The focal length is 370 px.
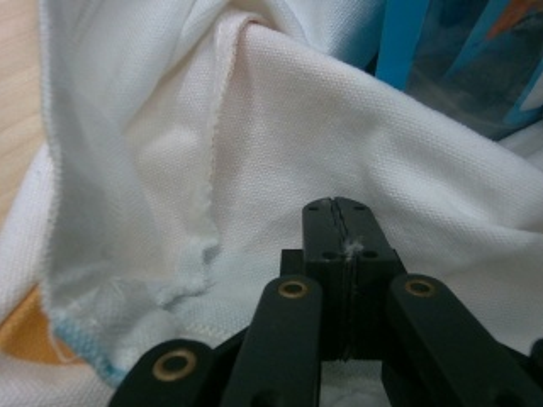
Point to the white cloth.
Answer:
[418, 170]

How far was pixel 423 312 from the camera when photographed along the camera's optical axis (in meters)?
0.062

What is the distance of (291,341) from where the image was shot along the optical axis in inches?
2.30

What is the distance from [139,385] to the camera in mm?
56

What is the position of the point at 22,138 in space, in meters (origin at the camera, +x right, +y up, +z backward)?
(-0.103, 0.027, -0.162)

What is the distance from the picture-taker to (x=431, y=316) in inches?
2.40

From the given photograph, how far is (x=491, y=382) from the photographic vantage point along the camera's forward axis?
0.156ft

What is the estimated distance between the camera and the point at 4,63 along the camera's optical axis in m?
0.187

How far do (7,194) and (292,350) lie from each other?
0.140 meters

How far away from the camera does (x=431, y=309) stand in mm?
62

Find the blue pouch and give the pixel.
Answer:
(487,58)

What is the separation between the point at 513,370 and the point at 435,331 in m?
0.012

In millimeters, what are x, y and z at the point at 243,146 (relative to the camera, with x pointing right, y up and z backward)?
(-10, 21, -136)

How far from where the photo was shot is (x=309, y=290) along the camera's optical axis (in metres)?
0.070
